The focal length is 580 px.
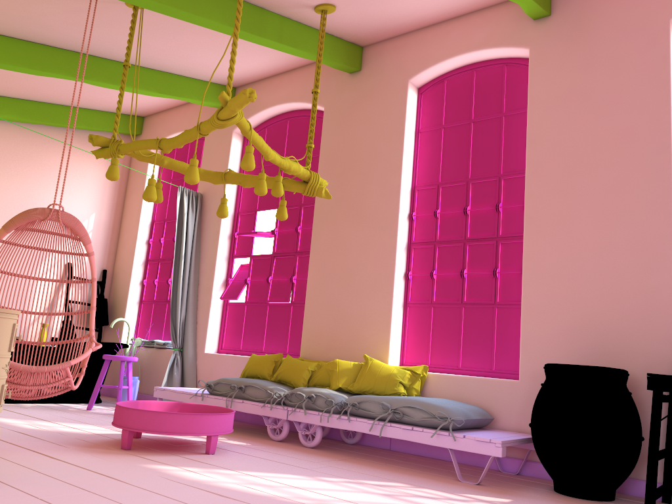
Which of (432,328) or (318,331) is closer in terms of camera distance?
(432,328)

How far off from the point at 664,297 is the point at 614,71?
1846 mm

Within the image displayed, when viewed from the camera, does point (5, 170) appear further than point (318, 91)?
Yes

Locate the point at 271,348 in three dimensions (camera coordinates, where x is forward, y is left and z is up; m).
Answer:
(6.61, 0.73, -1.02)

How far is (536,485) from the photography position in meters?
4.04

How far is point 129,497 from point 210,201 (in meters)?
5.07

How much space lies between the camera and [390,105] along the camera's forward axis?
19.6 ft

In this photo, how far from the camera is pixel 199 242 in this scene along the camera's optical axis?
7.41m

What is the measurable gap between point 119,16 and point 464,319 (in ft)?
13.3

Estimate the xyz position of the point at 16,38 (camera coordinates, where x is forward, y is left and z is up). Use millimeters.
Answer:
(5420, 2979, 2052)

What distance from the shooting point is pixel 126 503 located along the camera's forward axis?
2.65 m

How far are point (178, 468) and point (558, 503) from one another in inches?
91.0

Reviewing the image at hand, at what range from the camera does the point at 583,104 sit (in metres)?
4.74

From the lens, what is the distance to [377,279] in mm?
5646

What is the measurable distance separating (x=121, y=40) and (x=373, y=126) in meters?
2.61

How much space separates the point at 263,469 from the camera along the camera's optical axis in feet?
12.2

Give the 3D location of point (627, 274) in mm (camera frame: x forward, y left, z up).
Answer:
(4291, -2151, -117)

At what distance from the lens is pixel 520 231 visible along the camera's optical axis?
5.09 m

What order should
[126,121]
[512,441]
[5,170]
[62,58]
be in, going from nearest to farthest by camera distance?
[512,441], [62,58], [5,170], [126,121]

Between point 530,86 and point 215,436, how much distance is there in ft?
12.7

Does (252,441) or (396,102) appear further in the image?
(396,102)

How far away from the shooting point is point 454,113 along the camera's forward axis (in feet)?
18.8

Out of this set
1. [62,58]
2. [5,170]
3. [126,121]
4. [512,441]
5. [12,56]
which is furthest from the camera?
[126,121]
